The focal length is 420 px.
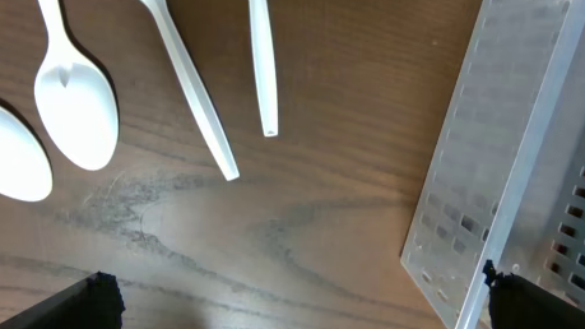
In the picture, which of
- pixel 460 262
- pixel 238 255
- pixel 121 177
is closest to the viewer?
pixel 460 262

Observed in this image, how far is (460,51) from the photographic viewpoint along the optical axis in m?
0.249

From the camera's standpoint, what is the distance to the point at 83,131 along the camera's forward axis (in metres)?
0.217

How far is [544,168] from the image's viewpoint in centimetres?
27.9

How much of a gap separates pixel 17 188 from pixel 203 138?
3.93 inches

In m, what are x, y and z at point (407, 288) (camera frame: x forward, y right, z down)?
(0.284, 0.078, 0.085)

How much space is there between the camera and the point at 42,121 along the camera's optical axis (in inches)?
8.49

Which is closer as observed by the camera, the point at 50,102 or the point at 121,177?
the point at 50,102

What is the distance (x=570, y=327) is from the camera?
2.66 inches

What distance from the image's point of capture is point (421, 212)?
0.259 m

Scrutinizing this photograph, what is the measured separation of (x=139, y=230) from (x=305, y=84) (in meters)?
0.126

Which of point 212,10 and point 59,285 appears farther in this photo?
point 59,285

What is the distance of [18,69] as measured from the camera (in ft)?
0.682

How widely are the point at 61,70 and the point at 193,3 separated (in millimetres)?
74

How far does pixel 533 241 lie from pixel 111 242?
279mm

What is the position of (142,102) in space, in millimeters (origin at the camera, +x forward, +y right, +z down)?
(223, -81, -33)

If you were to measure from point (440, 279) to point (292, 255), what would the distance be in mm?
89

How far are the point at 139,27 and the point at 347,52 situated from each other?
11.4 cm

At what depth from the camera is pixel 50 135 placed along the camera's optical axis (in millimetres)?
216

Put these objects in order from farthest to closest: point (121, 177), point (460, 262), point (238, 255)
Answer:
point (238, 255) > point (121, 177) > point (460, 262)

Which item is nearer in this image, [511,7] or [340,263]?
[511,7]

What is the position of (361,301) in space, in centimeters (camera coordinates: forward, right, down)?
(27.9, 4.6, 9.1)

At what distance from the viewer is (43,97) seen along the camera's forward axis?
0.687ft
